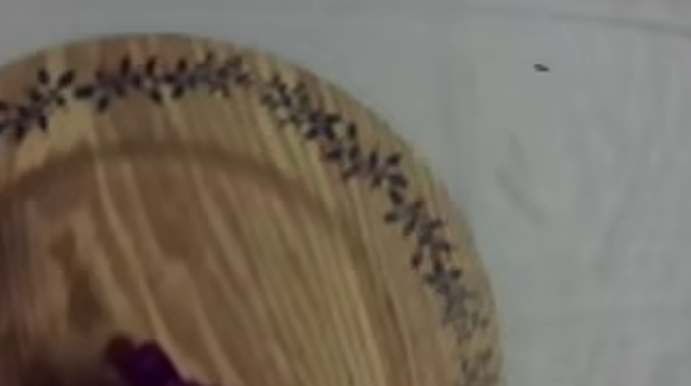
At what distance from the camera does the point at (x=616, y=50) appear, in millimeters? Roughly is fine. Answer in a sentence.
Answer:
Measured from the camera, the point at (x=616, y=50) is 507 mm away.
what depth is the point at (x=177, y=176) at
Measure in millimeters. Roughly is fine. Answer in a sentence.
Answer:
Along the camera's viewing axis, the point at (x=177, y=176) is 414 mm out.
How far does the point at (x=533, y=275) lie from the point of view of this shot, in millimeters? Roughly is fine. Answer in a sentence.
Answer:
The z-distance from the camera to the point at (x=533, y=275) is 452 mm.
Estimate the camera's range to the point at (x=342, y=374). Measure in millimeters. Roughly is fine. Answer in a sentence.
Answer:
From where the picture was taken, the point at (x=342, y=374) is about 406 mm away.
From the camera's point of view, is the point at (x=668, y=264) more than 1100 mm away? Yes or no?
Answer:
No.
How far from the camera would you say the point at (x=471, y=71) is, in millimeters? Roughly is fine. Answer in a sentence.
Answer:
The point at (x=471, y=71) appears at a camera distance of 472 mm.
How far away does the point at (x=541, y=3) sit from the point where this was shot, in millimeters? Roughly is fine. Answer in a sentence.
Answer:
The point at (x=541, y=3) lies at roughly 499 mm from the camera.
